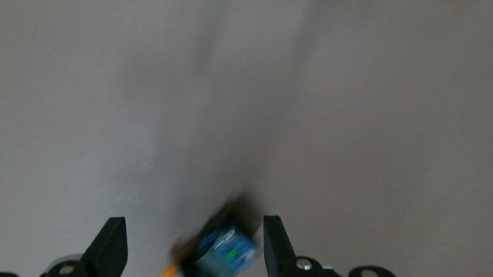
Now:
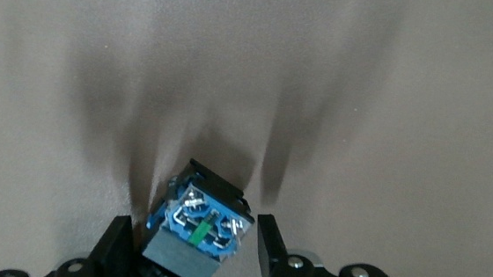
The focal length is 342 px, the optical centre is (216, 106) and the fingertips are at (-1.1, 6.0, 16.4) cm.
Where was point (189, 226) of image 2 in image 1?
[225, 251]
